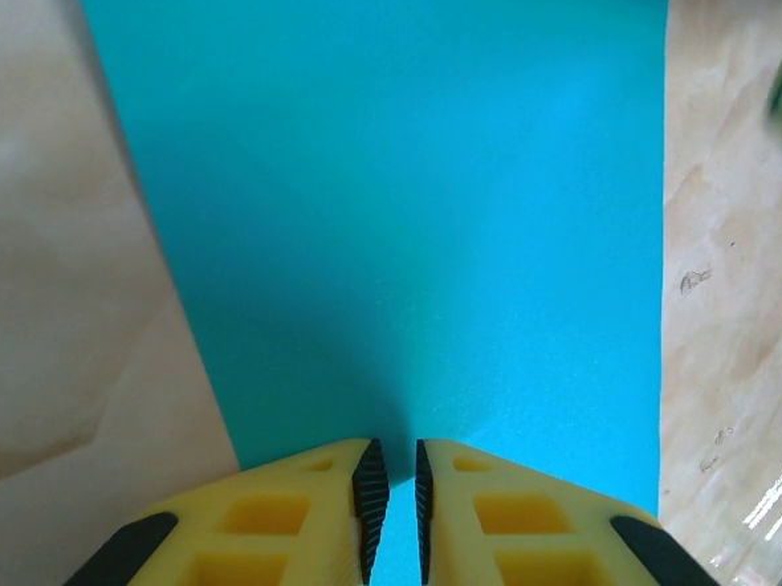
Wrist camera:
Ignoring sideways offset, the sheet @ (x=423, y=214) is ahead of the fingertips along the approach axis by 0.9 centimetres.
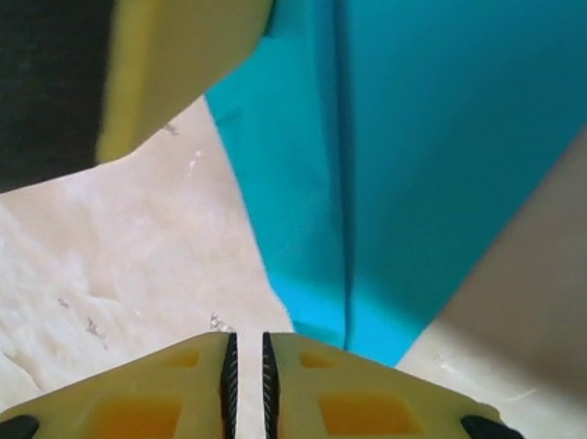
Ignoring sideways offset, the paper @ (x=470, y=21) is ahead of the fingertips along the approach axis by 1.2 centimetres.
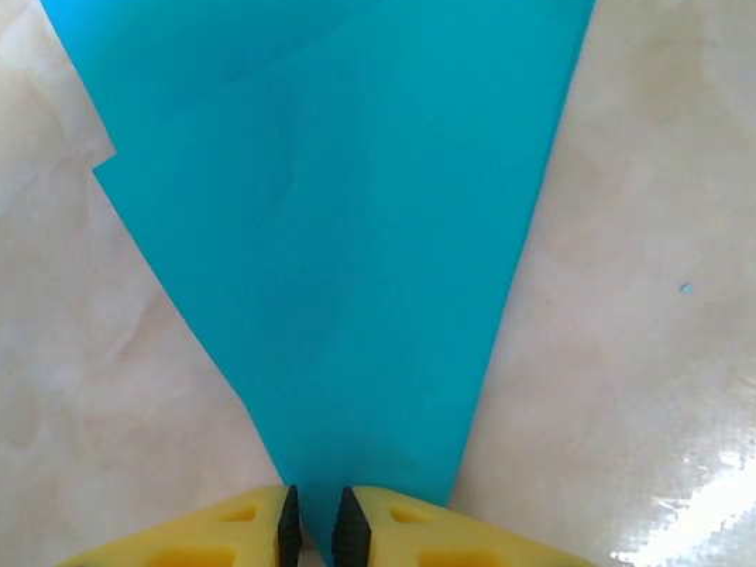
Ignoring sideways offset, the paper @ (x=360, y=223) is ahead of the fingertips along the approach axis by 1.3 centimetres.
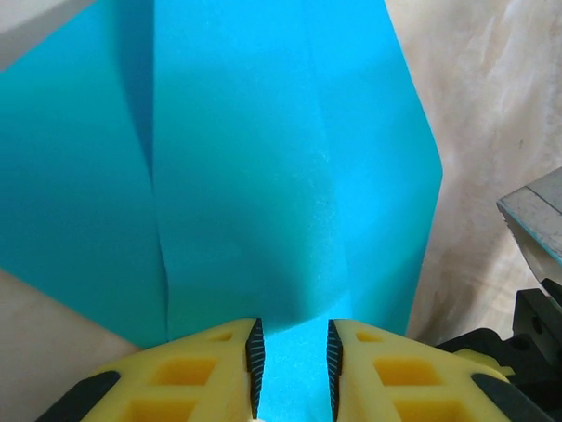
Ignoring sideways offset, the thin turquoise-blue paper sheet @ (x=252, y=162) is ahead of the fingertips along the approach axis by 0.7 centimetres.
